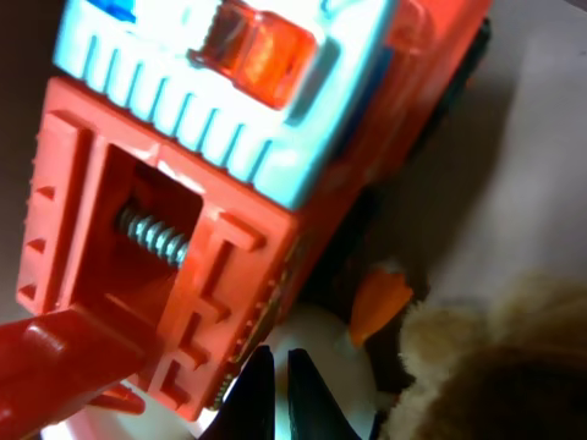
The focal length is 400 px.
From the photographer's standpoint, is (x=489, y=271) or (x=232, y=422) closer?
(x=232, y=422)

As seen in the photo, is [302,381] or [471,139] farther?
[471,139]

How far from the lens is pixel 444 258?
4.50 inches

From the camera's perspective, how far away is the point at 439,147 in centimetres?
10.5

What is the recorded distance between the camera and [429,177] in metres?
0.109

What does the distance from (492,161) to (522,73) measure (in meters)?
0.022

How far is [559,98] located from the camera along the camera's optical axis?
9.4 centimetres

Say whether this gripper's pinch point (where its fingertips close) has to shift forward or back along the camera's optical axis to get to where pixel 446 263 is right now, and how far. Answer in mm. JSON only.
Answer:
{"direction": "forward", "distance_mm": 20}

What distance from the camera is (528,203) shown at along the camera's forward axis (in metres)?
0.103

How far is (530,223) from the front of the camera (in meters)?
0.104

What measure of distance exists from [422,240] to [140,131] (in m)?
0.082

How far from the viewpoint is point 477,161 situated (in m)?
0.104

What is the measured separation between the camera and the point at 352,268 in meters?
0.123

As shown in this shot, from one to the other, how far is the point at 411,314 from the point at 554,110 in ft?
0.218

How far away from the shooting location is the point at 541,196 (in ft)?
0.333

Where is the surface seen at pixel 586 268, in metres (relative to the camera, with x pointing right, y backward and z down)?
(0.076, -0.103, 0.013)

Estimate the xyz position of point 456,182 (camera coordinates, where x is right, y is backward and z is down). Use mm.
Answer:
(44, -107, -10)

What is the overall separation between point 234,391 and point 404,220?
68 millimetres

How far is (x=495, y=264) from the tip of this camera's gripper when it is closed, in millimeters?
64

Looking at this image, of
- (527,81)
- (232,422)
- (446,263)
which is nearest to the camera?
(232,422)

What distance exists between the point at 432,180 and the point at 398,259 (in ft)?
0.084

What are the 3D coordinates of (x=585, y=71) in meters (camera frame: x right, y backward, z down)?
(0.067, -0.091, -0.034)

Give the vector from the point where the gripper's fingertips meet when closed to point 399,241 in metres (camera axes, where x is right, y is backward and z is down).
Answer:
(0.032, -0.022, -0.028)

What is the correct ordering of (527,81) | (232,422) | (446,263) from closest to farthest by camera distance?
1. (232,422)
2. (527,81)
3. (446,263)
